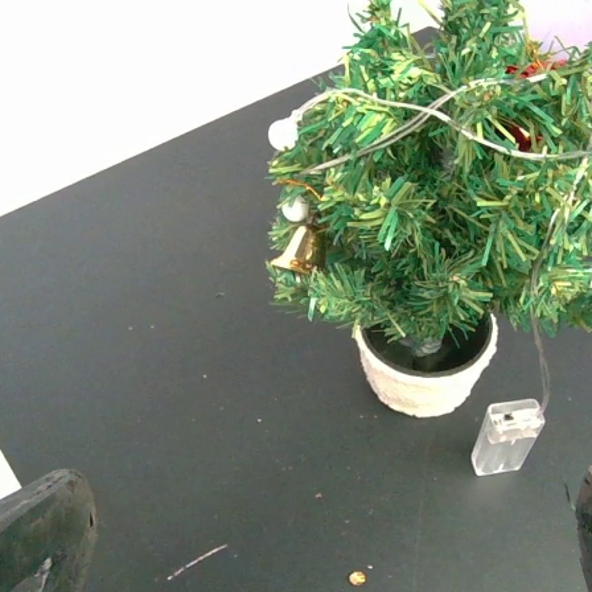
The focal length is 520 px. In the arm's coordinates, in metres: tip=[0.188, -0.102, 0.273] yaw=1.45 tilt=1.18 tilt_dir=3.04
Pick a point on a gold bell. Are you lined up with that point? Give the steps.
Gold bell: pixel (301, 257)
Spot straight below the gripper: below the picture
Offset right in the picture ~ -0.026 m
Offset up in the picture ~ 0.182 m
Picture right, in the arm's axes = (cos(yaw), sin(yaw)) = (cos(1.45), sin(1.45)) = (0.121, 0.993)
Picture up, in the arm's axes = (-sin(yaw), cos(yaw)) = (-0.993, 0.121)
Move = offset right * picture right + offset up * picture up = -0.026 * (0.121, 0.993) + 0.182 * (-0.993, 0.121) = (-0.184, -0.004) m
Target = tip + move = (0.188, -0.102) + (-0.184, -0.004) = (0.004, -0.106) m
Distance to move = sqrt((-0.184)**2 + (-0.004)**2) = 0.184 m
Lined up (within 0.02 m)? 0.184 >= 0.02, so no
